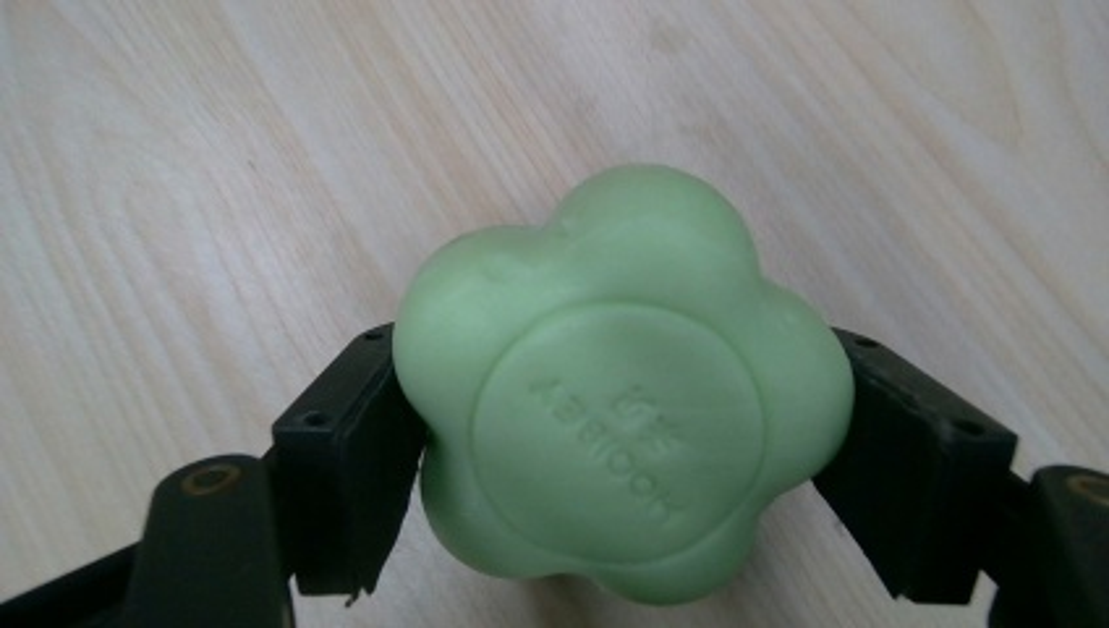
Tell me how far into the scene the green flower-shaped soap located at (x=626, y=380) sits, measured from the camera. 6.6 centimetres.
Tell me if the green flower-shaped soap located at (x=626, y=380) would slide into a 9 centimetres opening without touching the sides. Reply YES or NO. YES.
